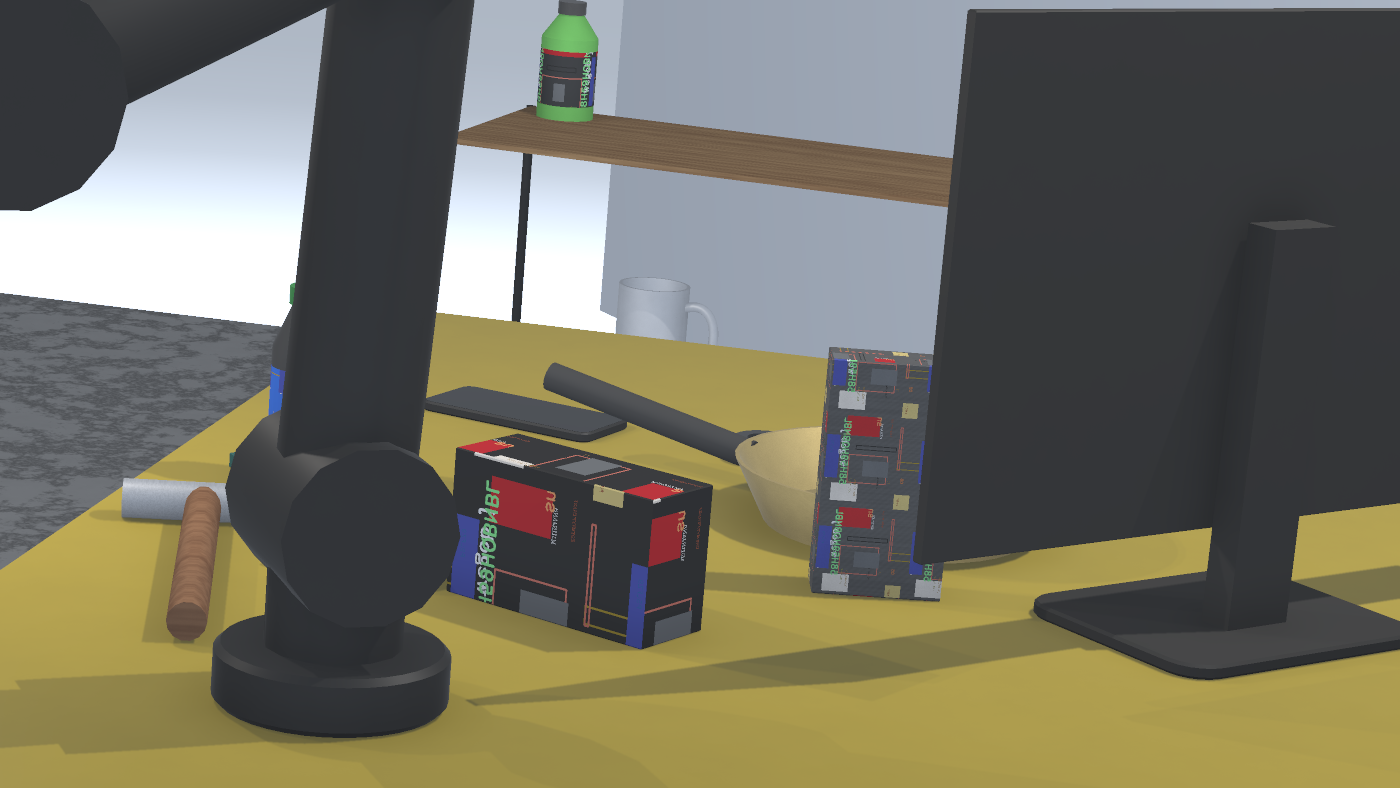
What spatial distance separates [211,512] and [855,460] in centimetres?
43.2

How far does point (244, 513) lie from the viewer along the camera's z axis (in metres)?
1.965

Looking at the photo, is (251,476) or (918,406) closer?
(251,476)

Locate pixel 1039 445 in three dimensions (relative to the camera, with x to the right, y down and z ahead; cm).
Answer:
(21.4, 3.2, 214.8)

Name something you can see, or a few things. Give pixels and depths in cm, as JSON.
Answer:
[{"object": "hammer", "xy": [193, 543], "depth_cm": 220.0}]

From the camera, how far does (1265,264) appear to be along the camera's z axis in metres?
2.203

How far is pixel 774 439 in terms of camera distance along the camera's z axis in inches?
100.07

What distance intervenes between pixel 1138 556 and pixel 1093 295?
1.199 ft

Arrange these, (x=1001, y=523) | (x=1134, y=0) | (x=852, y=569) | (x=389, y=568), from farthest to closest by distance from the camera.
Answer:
(x=1134, y=0), (x=852, y=569), (x=1001, y=523), (x=389, y=568)

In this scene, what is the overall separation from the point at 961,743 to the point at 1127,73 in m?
0.434

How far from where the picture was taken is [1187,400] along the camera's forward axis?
2219 millimetres

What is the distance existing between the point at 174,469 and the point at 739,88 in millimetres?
4662

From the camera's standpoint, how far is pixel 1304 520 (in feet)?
8.528

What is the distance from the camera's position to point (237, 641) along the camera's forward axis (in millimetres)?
1976

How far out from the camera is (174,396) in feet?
21.427

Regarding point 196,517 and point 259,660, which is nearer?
point 259,660

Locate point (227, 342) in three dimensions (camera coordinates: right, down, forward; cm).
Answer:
(-97.4, -10.6, 702.2)

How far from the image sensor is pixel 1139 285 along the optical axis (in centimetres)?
216.8
